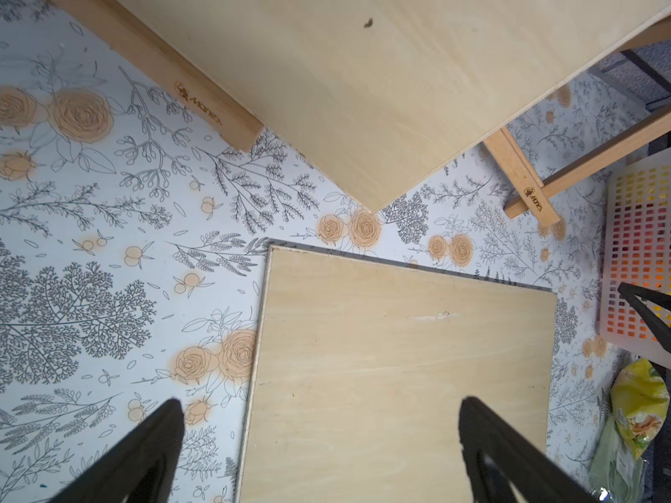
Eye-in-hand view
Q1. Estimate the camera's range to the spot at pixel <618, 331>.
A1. Approximately 0.487 metres

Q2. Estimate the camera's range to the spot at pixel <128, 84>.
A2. Approximately 0.216 metres

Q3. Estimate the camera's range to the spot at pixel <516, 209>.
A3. Approximately 0.403 metres

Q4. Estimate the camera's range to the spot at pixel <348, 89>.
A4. Approximately 0.179 metres

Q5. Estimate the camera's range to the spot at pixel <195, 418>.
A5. Approximately 0.238 metres

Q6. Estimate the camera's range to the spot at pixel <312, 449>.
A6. Approximately 0.278 metres

